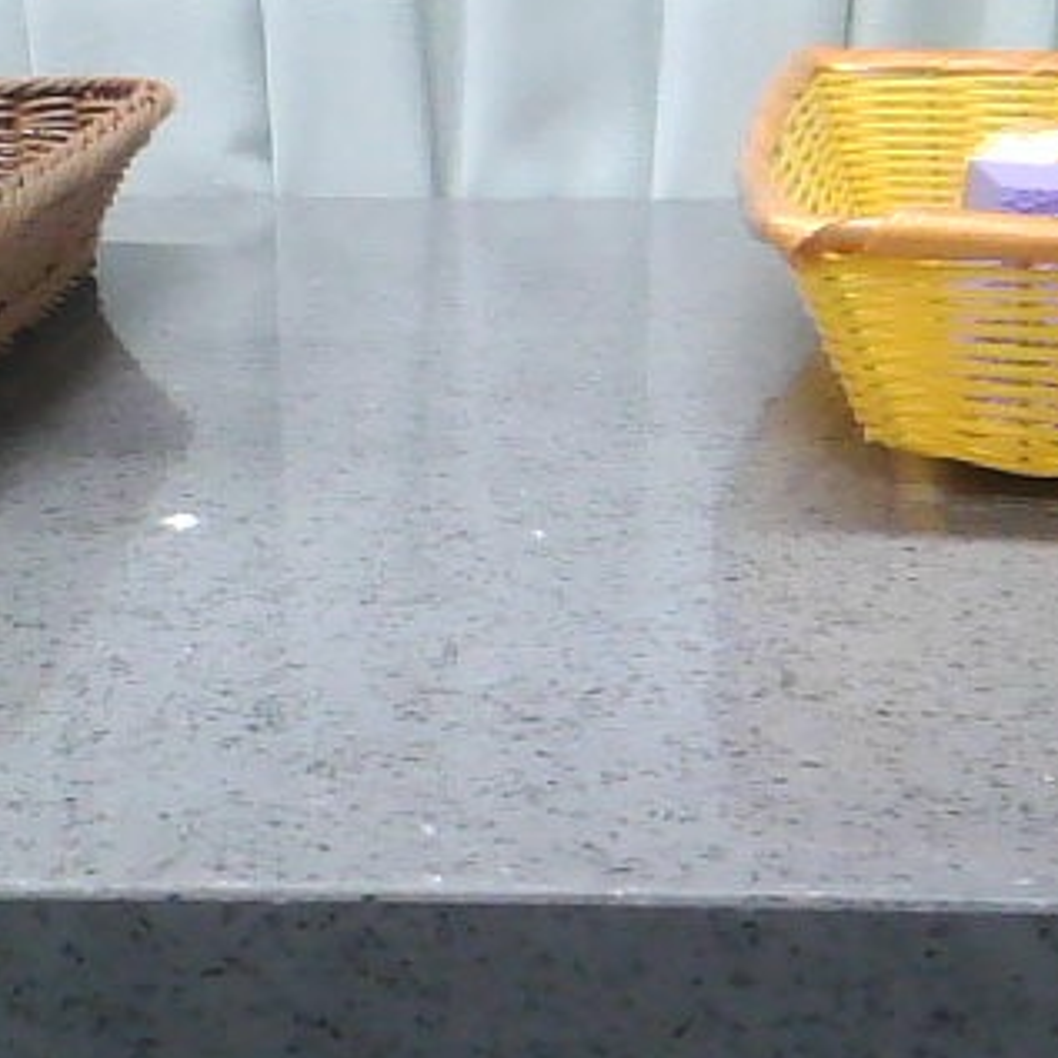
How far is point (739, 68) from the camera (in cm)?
80.4
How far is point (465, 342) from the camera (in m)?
0.883
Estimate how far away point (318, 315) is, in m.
0.852
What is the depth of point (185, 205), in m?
0.839
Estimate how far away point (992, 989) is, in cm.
25.4
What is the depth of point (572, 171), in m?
0.840
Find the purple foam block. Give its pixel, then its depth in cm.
(1019, 191), 38.7 cm
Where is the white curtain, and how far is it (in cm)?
(312, 31), 79.8 cm
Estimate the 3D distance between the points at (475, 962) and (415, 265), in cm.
65.2
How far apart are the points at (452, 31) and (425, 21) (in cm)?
1.4
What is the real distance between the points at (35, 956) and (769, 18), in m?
0.681
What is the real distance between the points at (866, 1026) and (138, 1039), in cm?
11.5
